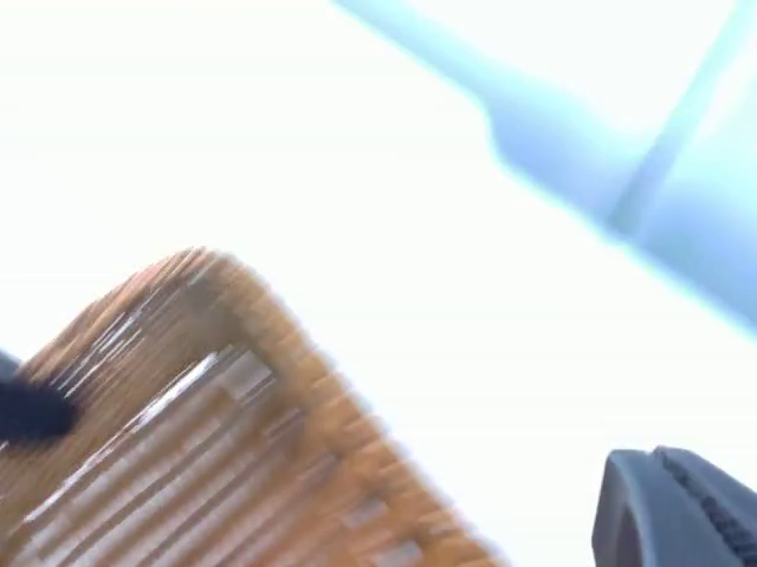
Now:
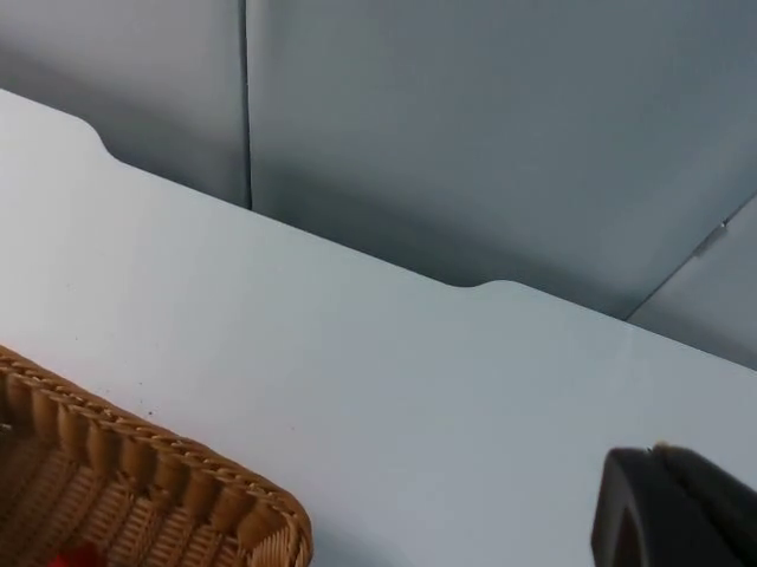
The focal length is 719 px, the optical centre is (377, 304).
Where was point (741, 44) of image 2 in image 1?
out of view
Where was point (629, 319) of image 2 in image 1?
out of view
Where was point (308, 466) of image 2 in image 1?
out of view
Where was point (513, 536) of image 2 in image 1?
out of view
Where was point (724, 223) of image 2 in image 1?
out of view
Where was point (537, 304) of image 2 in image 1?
out of view
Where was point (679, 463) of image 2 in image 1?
on the gripper
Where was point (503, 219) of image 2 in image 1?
out of view
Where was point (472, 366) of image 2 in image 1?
out of view
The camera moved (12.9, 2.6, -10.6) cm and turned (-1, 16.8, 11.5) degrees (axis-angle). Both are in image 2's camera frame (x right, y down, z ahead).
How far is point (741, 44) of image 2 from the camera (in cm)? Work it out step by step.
Same point in image 1: out of view, so can't triangulate
Depth ~ 44.8 cm
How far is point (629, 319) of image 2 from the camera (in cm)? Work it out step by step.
Same point in image 1: out of view, so can't triangulate
Depth ~ 72.4 cm
